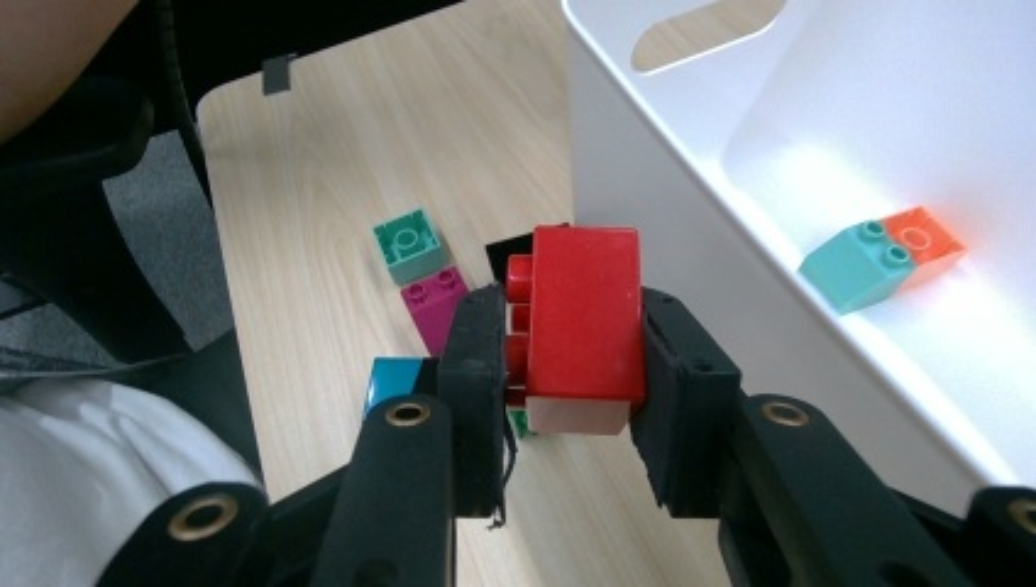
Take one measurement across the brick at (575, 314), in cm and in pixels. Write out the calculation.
True size: about 3.9 cm
Edge pixels: (575, 226), (575, 431)
Apparent size = 431 - 226 = 205 px
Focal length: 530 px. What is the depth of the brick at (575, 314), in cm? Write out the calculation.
Depth = focal length * true size / apparent size = 530 * 3.9 / 205 = 10.1 cm
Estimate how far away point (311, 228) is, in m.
0.336
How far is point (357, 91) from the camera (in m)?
0.406
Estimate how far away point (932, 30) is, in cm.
23.5
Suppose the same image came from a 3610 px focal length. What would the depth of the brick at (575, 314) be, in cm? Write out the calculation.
Depth = focal length * true size / apparent size = 3610 * 3.9 / 205 = 68.7 cm
